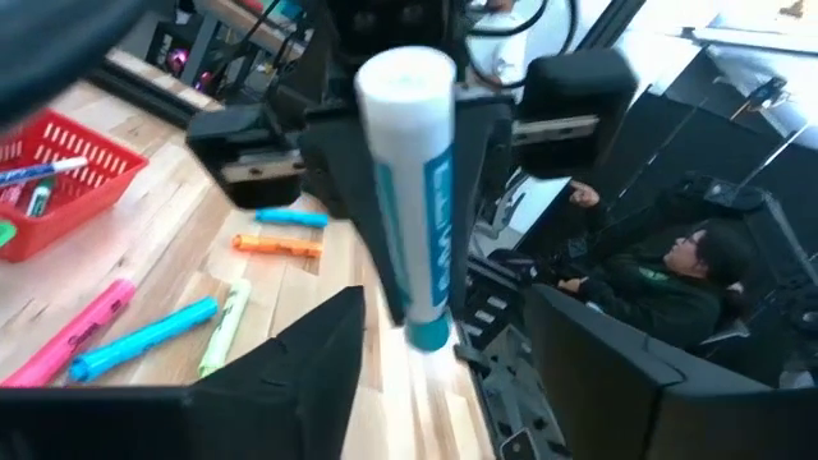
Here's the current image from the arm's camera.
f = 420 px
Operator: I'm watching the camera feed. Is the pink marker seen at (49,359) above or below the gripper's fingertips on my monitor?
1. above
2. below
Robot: 2.
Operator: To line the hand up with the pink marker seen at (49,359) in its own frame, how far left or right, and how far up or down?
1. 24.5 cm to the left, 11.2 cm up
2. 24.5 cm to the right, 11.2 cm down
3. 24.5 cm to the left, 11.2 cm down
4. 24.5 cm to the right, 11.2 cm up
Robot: 3.
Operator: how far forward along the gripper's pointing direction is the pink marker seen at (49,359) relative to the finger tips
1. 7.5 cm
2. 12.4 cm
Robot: 2.
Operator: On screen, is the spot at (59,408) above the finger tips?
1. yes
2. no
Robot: 2.
